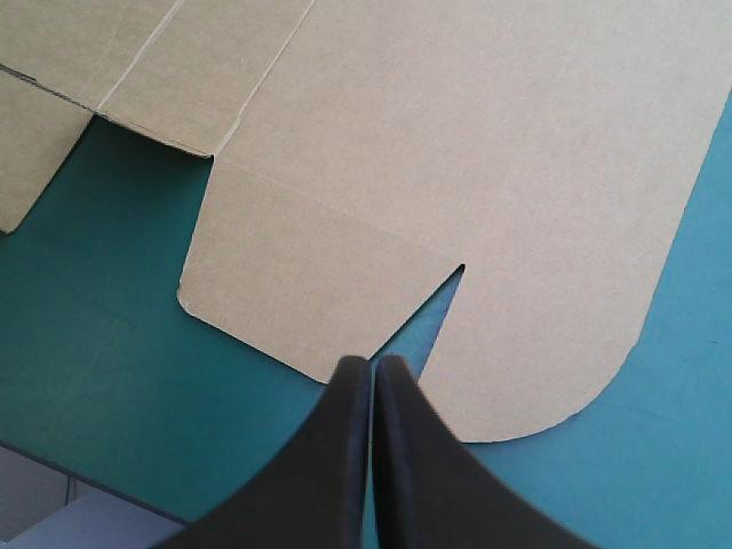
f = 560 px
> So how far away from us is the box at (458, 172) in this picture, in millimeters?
355 millimeters, roughly.
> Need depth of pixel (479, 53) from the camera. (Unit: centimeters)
The camera is 38.4 centimeters from pixel (479, 53).
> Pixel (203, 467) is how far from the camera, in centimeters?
Close to 31.1 centimeters.
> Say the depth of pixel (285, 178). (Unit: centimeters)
Its depth is about 36.6 centimeters.
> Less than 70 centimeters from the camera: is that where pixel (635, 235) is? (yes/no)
yes
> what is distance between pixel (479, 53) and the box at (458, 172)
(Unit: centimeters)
They're about 9.1 centimeters apart.
